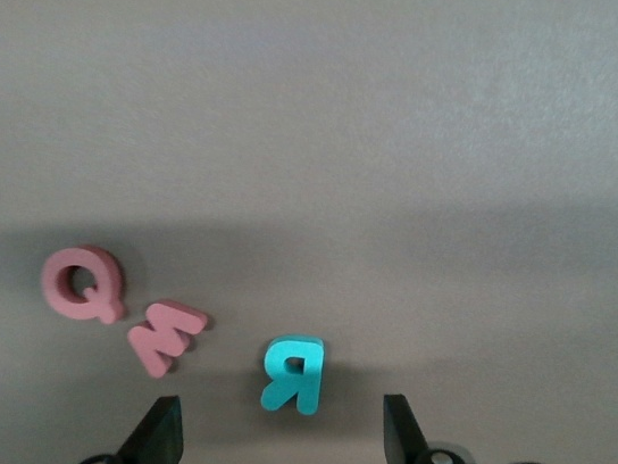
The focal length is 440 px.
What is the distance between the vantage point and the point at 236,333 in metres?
0.198

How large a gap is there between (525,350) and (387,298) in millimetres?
66

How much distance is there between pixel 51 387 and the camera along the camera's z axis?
8.17 inches

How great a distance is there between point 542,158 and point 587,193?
0.025m

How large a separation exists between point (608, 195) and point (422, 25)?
0.104 meters

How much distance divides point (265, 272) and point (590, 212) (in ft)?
0.460

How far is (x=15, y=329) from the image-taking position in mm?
205

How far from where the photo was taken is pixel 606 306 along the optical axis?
0.614 feet

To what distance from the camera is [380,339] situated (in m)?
0.195

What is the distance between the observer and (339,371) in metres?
0.198

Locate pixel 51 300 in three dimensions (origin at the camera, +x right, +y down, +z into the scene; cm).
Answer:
(-11.4, 3.0, 19.2)

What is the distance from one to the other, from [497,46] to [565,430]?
6.74 inches

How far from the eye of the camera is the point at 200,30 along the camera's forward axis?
184mm

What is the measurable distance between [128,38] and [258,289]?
119 mm

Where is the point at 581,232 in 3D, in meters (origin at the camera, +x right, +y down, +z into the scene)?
(0.115, 0.000, 0.184)

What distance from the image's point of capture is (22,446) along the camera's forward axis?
21.3 cm

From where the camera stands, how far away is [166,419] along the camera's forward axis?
0.136m

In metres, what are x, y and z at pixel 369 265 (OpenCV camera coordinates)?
(0.026, 0.015, 0.191)
